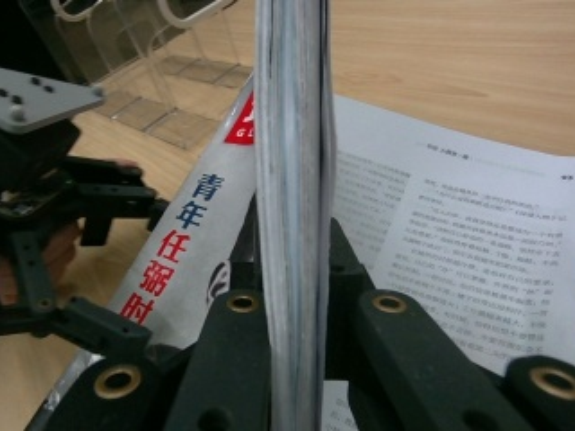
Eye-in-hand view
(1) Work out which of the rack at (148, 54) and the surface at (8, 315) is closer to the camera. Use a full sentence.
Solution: Checking the rack at (148, 54) against the surface at (8, 315), the one with less depth is the surface at (8, 315).
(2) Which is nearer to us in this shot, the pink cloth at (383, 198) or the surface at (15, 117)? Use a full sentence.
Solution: I can't find the pink cloth in this picture.
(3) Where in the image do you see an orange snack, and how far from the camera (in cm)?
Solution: I can't tell, because I don't see any orange snack.
